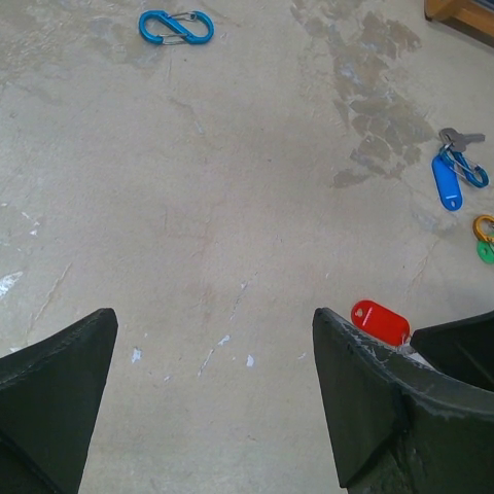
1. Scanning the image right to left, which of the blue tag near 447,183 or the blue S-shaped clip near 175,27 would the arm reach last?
the blue S-shaped clip
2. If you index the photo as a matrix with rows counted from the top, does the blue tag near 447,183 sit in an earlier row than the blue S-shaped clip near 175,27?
no
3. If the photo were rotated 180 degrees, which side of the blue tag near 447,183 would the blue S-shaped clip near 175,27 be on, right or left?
right
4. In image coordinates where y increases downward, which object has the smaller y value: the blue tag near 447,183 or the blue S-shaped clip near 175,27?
the blue S-shaped clip
